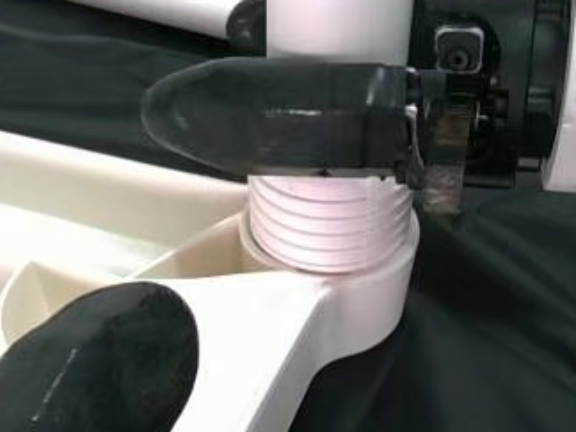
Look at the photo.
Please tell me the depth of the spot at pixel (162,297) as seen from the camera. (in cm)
9.4 centimetres
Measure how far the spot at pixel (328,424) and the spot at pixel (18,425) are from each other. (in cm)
15.1 centimetres
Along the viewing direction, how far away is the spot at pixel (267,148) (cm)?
16.0 centimetres
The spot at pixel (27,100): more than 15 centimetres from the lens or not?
Yes
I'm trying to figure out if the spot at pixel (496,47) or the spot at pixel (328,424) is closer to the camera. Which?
The spot at pixel (496,47)
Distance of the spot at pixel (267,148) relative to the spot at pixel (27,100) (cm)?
21.8 centimetres
